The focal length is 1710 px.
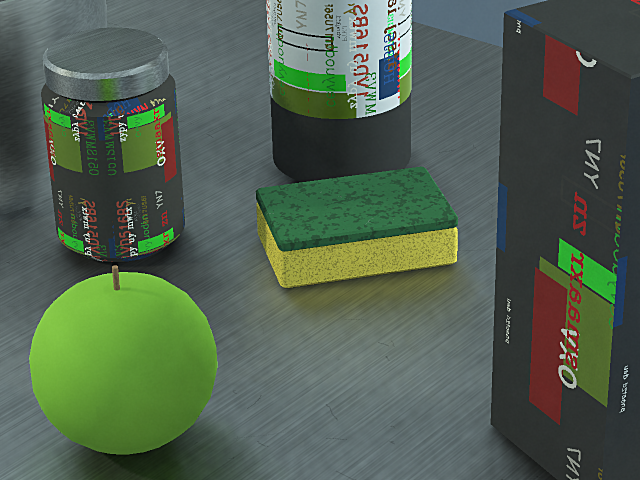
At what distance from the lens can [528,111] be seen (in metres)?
0.631

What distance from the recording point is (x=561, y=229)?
2.078ft

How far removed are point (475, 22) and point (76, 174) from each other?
0.531 meters

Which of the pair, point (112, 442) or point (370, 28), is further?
point (370, 28)

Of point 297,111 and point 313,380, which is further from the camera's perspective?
point 297,111

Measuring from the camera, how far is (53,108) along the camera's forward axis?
808 mm

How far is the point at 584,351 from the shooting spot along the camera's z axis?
0.642m

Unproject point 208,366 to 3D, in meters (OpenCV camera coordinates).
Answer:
(-0.045, 0.051, 0.689)

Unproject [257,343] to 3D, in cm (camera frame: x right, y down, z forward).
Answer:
(-2.8, 4.7, 77.8)

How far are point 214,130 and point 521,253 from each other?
0.347 metres

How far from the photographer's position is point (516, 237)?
661mm

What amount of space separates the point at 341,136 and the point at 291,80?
0.129 ft

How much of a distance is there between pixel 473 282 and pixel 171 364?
20.1 cm

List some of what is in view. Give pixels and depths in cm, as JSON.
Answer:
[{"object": "jar", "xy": [113, 144], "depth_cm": 80.7}]

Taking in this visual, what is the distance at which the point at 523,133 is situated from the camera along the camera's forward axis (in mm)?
638

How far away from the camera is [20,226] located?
87.9 cm

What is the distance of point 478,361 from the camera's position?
2.496ft

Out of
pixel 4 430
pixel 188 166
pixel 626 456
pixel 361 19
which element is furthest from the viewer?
pixel 188 166
